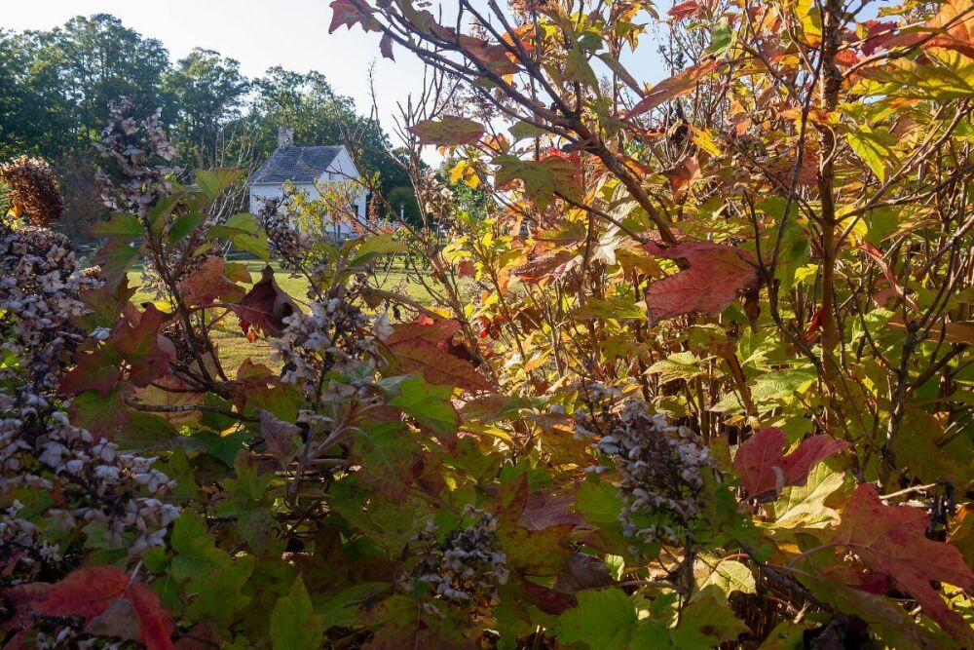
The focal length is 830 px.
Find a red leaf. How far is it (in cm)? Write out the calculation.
Pixel: (779, 466)
Opposite edges: (737, 471), (847, 442)
Apparent size = sqrt((847 - 737)**2 + (471 - 442)**2) = 114 px
True size ~ 16.0 cm
Depth = focal length * true size / apparent size = 830 * 16.0 / 114 = 116.5 cm
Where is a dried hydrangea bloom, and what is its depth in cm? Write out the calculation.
Pixel: (649, 465)
Opposite edges: (600, 387), (688, 533)
Apparent size = sqrt((688 - 600)**2 + (533 - 387)**2) = 170 px
True size ~ 23.0 cm
Depth = focal length * true size / apparent size = 830 * 23.0 / 170 = 112.3 cm
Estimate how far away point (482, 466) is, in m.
1.219
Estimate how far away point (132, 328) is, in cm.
117.8
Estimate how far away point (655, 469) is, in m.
1.122
